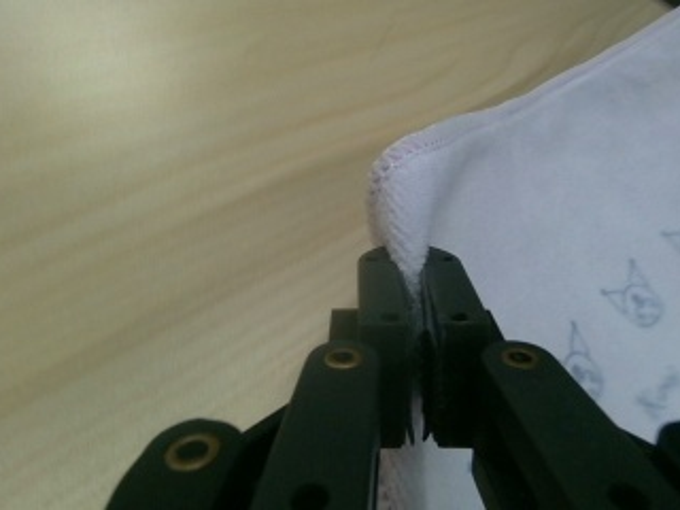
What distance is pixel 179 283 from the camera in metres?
0.15

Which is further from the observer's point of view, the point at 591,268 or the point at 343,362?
the point at 591,268

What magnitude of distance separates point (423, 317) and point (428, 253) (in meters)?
0.03

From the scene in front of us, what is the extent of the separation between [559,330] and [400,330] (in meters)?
0.12

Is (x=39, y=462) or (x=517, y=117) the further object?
(x=517, y=117)

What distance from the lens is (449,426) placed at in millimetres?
79

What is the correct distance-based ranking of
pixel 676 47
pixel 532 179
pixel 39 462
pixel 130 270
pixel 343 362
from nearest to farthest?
1. pixel 343 362
2. pixel 39 462
3. pixel 130 270
4. pixel 532 179
5. pixel 676 47

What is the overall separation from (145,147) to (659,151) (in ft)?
0.76

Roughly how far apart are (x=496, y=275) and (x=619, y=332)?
57mm

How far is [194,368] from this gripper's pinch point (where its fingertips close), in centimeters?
6.8

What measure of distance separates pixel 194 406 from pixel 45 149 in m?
0.11

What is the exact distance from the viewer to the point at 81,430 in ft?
0.40

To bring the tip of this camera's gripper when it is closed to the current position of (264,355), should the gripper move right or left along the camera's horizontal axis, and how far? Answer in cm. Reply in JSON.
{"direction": "left", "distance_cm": 3.8}

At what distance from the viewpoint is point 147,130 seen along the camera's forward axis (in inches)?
7.14

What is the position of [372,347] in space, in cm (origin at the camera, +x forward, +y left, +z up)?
(7.9, -0.6, -1.6)

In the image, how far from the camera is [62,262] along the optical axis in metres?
0.15

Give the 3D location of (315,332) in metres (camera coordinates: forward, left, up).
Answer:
(0.152, 0.008, -0.025)

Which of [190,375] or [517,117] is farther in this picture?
[517,117]

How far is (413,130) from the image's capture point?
219 millimetres

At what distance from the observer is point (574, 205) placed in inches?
7.46

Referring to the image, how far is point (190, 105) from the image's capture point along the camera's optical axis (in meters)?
0.19

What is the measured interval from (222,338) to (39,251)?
0.205 feet

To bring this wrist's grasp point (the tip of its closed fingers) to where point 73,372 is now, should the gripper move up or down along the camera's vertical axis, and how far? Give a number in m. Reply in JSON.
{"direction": "down", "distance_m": 0.025}

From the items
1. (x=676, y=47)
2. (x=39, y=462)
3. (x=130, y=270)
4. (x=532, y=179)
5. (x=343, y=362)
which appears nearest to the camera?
(x=343, y=362)

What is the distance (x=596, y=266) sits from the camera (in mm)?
182

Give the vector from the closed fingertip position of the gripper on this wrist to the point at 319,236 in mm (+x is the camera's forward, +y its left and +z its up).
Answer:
(60, 22, 14)

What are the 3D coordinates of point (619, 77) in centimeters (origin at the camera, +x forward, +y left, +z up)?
(21.7, -13.6, 8.7)
